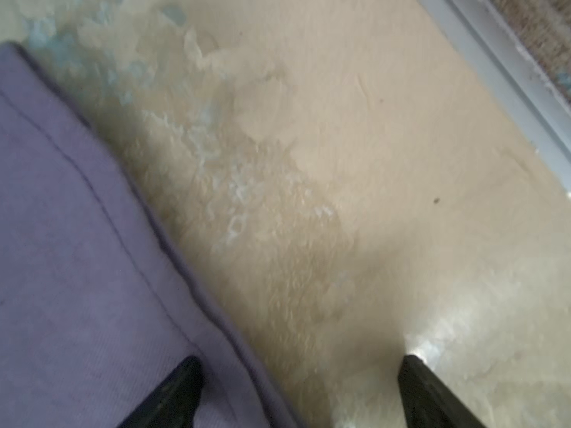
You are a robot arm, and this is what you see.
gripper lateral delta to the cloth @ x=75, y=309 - Left 9 centimetres
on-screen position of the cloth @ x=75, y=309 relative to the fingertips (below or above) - Above
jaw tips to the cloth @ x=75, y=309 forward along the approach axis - 2 centimetres
